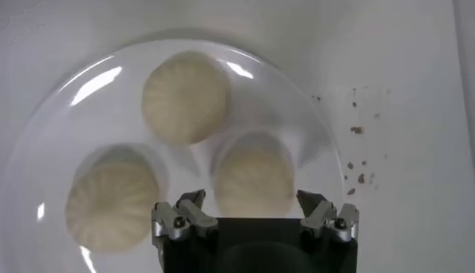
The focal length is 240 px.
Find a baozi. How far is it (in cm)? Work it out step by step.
Location: (186, 96)
Edges: (148, 126), (223, 73)
Size in pixels = √((223 − 148)² + (126 − 73)²) = 92 px
Real size ≈ 8.6 cm
Depth = focal length × real size / size in pixels = 240 × 8.6 / 92 = 22.4 cm
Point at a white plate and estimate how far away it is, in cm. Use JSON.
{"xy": [44, 142], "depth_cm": 21.4}
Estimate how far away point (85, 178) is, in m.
0.210
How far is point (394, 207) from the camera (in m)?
0.279
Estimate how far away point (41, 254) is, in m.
0.218
